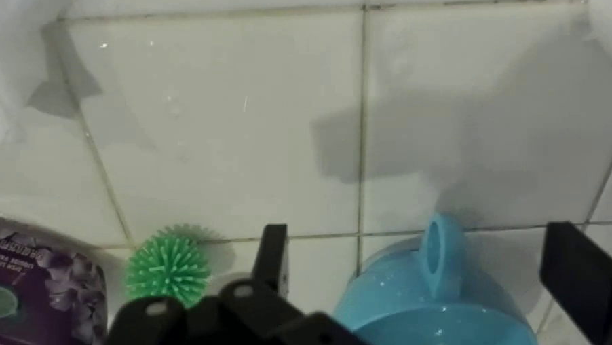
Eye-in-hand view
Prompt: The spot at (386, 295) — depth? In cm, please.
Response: The distance from the camera to the spot at (386, 295) is 22.0 centimetres.

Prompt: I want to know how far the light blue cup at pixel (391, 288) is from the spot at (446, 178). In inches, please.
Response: The distance separating the light blue cup at pixel (391, 288) and the spot at (446, 178) is roughly 2.2 inches.

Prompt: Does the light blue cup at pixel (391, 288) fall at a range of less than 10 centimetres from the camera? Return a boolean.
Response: False

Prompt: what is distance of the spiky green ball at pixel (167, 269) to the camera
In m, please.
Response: From the lens, the spiky green ball at pixel (167, 269) is about 0.223 metres away.

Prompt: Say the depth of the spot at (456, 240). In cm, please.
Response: Along the camera's viewing axis, the spot at (456, 240) is 21.1 centimetres out.

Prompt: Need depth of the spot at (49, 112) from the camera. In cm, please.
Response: Relative to the camera, the spot at (49, 112) sits at a depth of 20.1 centimetres.

